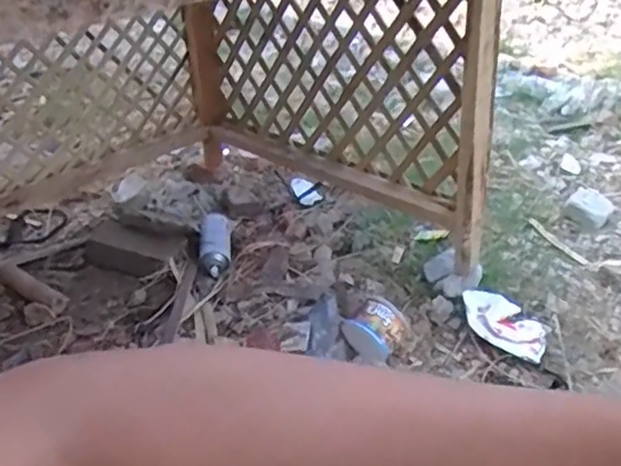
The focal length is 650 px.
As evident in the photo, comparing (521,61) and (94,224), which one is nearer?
(94,224)

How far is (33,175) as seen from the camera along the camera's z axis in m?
1.379

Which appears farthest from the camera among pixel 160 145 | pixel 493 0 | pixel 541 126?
pixel 541 126

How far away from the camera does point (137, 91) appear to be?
1527 millimetres

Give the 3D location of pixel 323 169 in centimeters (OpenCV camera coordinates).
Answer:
(2.8, -13.7, 140.6)

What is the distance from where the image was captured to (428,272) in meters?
1.265

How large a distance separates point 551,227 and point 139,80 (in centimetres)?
98.7

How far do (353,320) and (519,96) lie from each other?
1.262 m

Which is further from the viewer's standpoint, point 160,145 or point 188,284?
point 160,145

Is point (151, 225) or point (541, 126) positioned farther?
point (541, 126)

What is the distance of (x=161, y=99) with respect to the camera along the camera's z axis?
5.137 feet

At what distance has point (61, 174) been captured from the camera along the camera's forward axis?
1.432 m

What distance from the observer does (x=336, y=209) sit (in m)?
1.542

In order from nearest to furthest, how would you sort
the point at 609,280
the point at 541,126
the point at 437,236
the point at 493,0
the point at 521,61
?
the point at 493,0 < the point at 609,280 < the point at 437,236 < the point at 541,126 < the point at 521,61

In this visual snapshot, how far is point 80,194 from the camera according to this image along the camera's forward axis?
1.558 metres

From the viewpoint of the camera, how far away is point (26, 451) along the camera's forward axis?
25.3cm

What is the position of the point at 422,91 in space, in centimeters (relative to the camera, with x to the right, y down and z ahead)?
(19.8, -24.8, 114.5)

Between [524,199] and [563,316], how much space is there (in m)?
0.425

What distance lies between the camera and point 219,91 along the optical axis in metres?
1.608

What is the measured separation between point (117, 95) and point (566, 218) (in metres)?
1.054

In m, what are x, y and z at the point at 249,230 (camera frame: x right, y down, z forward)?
(-0.138, -0.006, 1.468)

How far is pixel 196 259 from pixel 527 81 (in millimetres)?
1412

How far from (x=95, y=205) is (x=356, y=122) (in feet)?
2.325
